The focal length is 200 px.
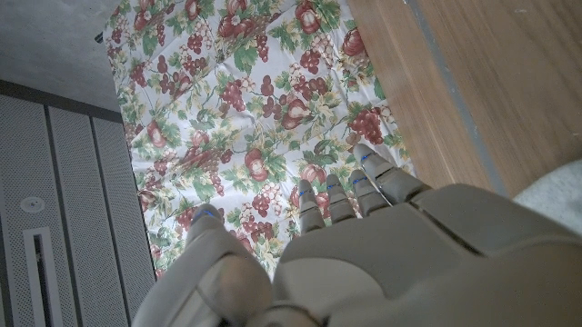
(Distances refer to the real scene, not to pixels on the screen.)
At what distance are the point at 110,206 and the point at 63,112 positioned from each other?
576mm

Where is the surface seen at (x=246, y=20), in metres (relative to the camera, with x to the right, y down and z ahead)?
(-0.143, -0.447, 0.638)

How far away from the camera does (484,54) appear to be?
172mm

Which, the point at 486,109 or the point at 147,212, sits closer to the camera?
the point at 486,109

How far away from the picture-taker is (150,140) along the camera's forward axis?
2.320 ft

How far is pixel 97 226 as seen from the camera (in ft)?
3.653

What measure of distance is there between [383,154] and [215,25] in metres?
0.646

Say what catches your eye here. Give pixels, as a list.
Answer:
- shirt (557, 194)

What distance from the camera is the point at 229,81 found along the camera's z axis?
628mm

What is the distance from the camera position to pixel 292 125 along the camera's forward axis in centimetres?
56.7

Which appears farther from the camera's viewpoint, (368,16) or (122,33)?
(122,33)

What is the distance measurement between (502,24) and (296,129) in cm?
43.4

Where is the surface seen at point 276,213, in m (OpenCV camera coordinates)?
(-0.043, 0.107, 0.579)

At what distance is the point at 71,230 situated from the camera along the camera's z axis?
1.021 m

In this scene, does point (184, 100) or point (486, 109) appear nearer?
point (486, 109)

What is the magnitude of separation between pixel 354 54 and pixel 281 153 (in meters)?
0.310

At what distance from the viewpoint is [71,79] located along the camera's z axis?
3.655 ft

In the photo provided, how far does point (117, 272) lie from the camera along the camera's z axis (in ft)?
3.650
